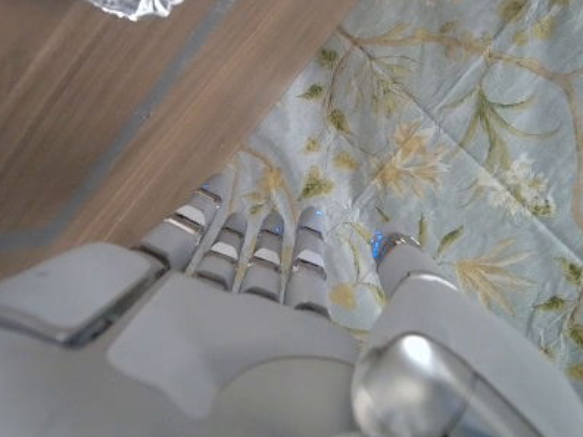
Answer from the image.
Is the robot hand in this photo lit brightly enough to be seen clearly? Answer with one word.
Yes
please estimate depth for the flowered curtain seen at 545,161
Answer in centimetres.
~42.0cm
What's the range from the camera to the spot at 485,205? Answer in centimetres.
~44.0cm
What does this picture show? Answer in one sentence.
A grey and silver robotic hand reaches out beside a wood-grain surface, with a pale blue-grey floral fabric next to it.
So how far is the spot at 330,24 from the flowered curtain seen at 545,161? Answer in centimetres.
~31.7cm
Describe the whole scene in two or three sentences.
A grey robotic hand with silver joints and small blue glints near its fingertips extends from the bottom of the view. To the upper left is a brown wood-grain surface with a greyish strip across it and a shiny, crinkled silver item at the top edge. The right side is filled by pale blue-grey fabric printed with yellow and white flowers, green leaves and brown branches.
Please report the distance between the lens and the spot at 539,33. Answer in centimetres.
~40.4cm
